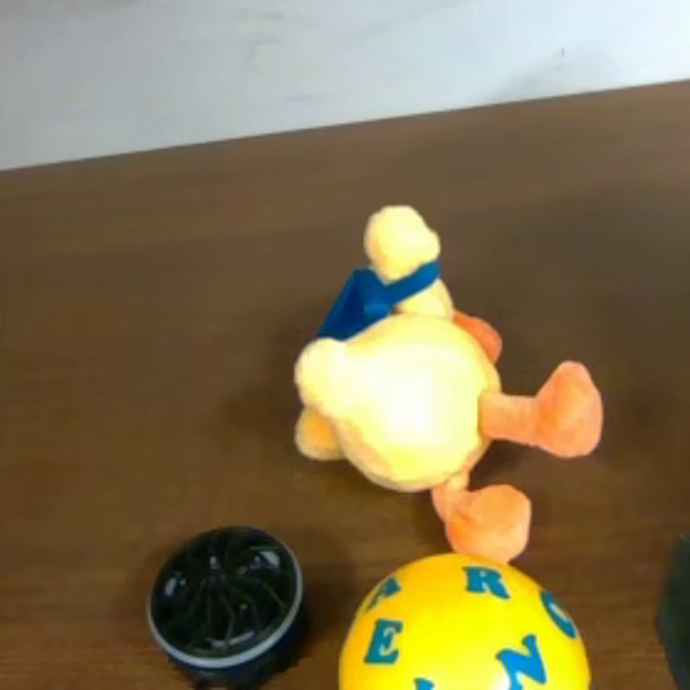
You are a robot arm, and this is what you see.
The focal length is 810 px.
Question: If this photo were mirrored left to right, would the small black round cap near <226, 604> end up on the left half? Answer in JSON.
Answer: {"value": "no"}

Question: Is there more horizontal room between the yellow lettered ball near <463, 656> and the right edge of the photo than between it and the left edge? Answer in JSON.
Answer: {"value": "no"}

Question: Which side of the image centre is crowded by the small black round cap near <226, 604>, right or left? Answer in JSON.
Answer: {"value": "left"}

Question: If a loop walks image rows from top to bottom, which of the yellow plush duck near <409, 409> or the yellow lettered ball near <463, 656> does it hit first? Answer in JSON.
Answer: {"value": "the yellow plush duck"}

